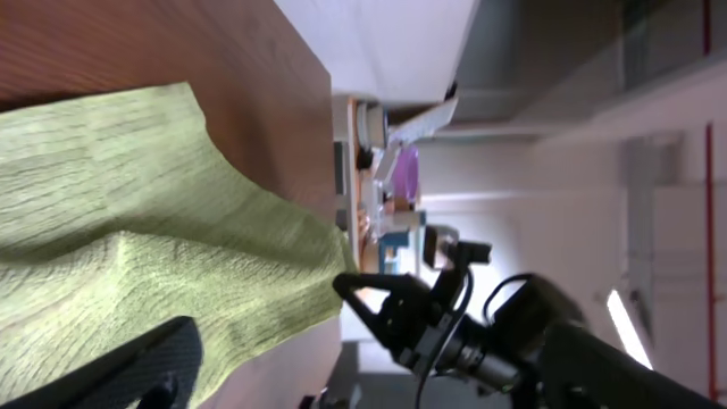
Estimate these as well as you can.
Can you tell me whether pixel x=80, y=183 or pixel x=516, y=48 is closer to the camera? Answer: pixel x=80, y=183
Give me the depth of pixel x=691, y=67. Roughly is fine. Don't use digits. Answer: two hundred seven centimetres
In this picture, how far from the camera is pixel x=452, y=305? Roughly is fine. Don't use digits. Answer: thirty-four centimetres
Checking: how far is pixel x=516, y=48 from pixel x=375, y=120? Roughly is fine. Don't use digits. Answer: one hundred ninety centimetres
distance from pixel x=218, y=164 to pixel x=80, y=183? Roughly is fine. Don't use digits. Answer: eighteen centimetres
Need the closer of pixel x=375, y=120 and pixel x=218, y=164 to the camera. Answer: pixel x=218, y=164
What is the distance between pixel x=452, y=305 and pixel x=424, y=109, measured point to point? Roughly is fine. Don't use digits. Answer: one hundred forty-nine centimetres
